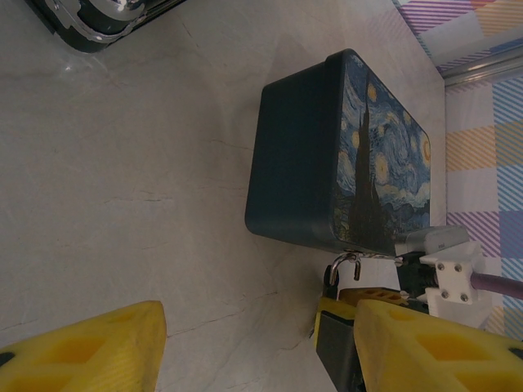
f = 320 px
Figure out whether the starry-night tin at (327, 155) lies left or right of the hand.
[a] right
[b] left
a
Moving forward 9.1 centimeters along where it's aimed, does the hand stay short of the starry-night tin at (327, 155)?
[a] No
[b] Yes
b
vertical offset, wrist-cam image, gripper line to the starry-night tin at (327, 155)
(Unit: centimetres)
1.0 centimeters up
